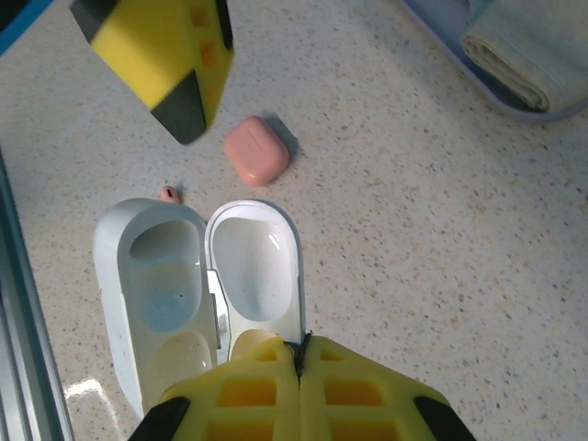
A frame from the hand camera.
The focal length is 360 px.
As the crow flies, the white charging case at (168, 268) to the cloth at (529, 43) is 24.2 cm.
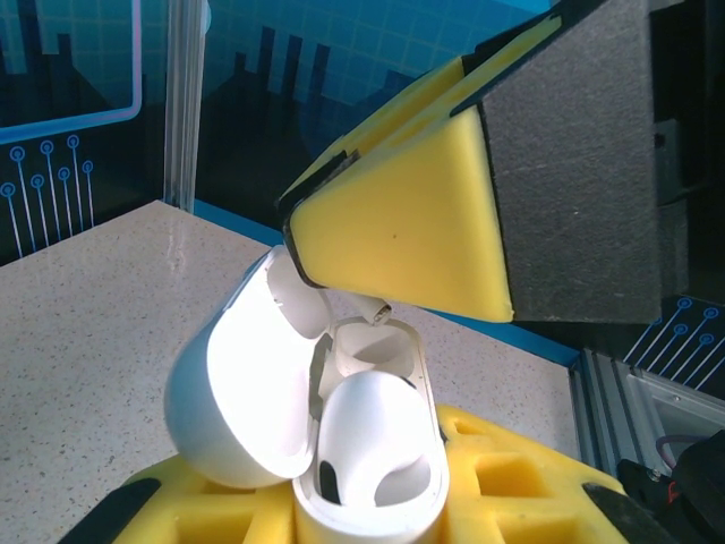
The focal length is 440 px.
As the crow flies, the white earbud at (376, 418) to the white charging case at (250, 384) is 1.7 cm.
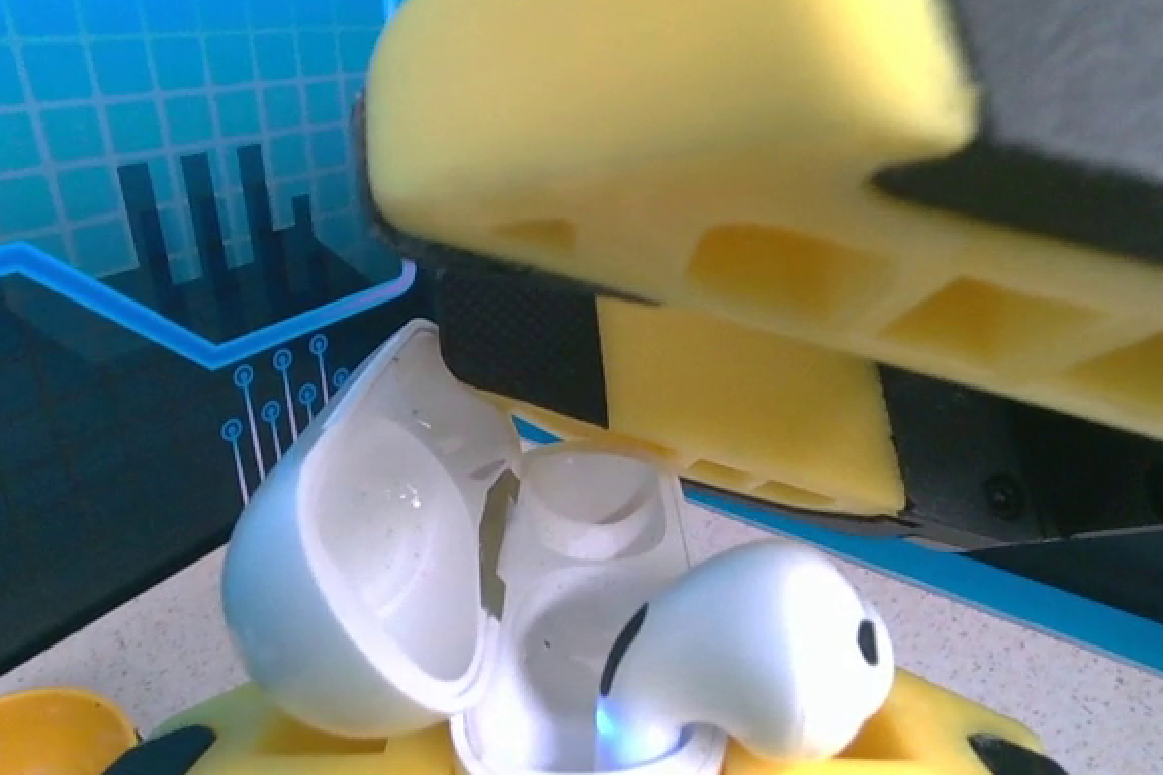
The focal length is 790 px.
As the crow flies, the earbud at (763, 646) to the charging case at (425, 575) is 2.6 cm.
